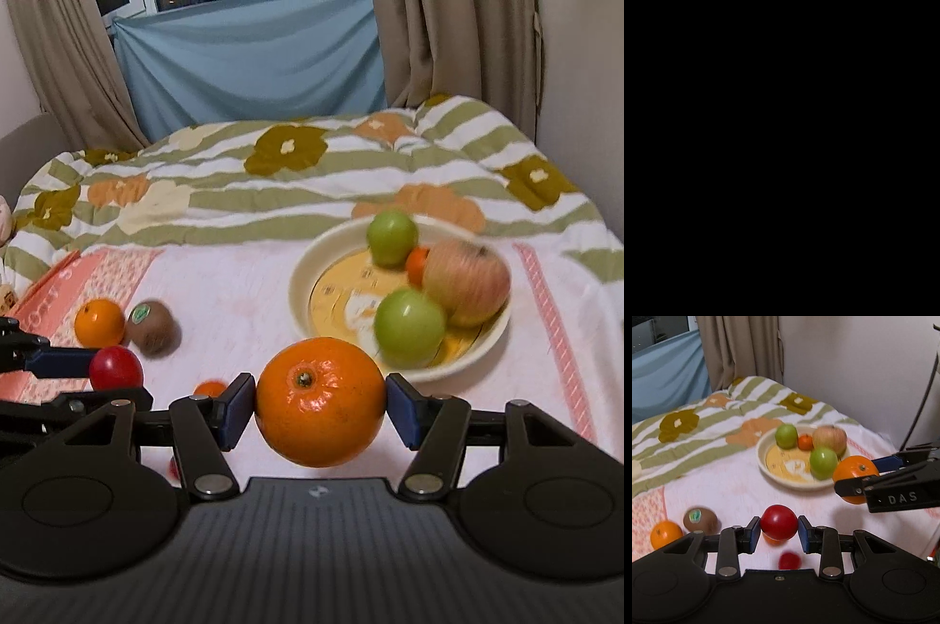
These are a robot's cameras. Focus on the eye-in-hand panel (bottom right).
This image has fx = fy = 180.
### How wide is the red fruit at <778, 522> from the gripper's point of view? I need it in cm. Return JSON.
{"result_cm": 3.0}

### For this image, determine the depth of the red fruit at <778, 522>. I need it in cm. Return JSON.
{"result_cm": 13.6}

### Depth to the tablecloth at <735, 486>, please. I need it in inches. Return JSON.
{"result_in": 13.2}

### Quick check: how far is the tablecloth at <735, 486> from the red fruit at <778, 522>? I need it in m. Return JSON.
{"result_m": 0.217}

